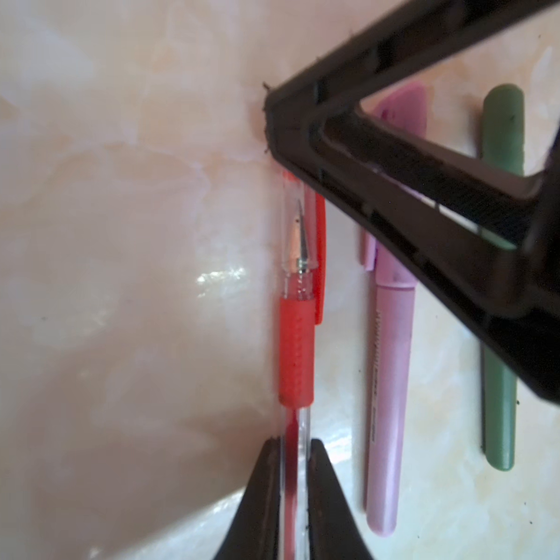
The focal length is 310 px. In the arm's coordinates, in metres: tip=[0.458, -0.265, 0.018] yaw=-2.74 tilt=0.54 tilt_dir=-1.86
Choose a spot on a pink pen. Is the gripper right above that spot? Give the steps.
Pink pen: pixel (401, 290)
Where the gripper would land: (287, 450)
Error right in the picture ≈ 0.034 m
Error up in the picture ≈ 0.045 m
Picture right, in the arm's axes = (cos(yaw), sin(yaw)) = (cos(-2.74), sin(-2.74)) = (-0.920, -0.391)
Picture up, in the arm's axes = (-sin(yaw), cos(yaw)) = (0.391, -0.920)
Move = error right × picture right + error up × picture up = 0.034 × (-0.920, -0.391) + 0.045 × (0.391, -0.920) = (-0.014, -0.055) m
Target = tip + move = (0.458, -0.265) + (-0.014, -0.055) = (0.444, -0.320) m
Distance to move = √((-0.014)² + (-0.055)²) = 0.057 m
Lined up (within 0.02 m)? 0.057 ≥ 0.02, so no
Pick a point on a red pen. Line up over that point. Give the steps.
Red pen: pixel (301, 302)
Where the gripper would land: (287, 450)
Error right in the picture ≈ 0.002 m
Error up in the picture ≈ 0.043 m
Picture right, in the arm's axes = (cos(yaw), sin(yaw)) = (cos(-2.74), sin(-2.74)) = (-0.920, -0.391)
Picture up, in the arm's axes = (-sin(yaw), cos(yaw)) = (0.391, -0.920)
Move = error right × picture right + error up × picture up = 0.002 × (-0.920, -0.391) + 0.043 × (0.391, -0.920) = (0.015, -0.040) m
Target = tip + move = (0.458, -0.265) + (0.015, -0.040) = (0.473, -0.305) m
Distance to move = √(0.015² + (-0.040)²) = 0.043 m
Already lined up (within 0.02 m)? 0.043 ≥ 0.02, so no
